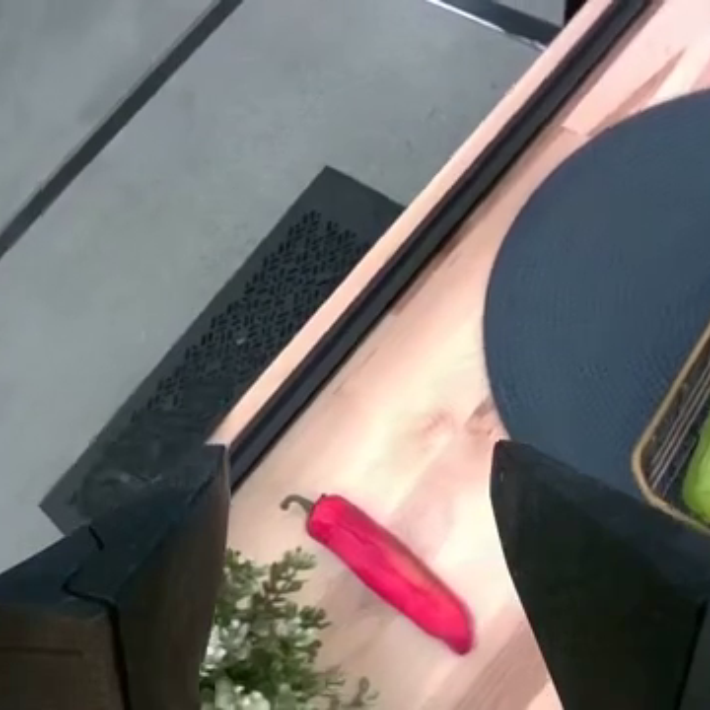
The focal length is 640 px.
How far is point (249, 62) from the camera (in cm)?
180.2
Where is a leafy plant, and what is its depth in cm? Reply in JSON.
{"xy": [261, 673], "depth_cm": 27.9}
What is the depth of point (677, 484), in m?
0.38
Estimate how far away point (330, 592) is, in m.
0.42
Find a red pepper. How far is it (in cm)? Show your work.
Position in the image: (379, 559)
Endpoints: (307, 500), (472, 637)
Size in pixels = sqrt((472 - 307)^2 + (637 - 500)^2) = 214 px
Real size ≈ 12.8 cm
Distance from the camera = focal length * real size / size in pixels = 640 * 12.8 / 214 = 38.3 cm
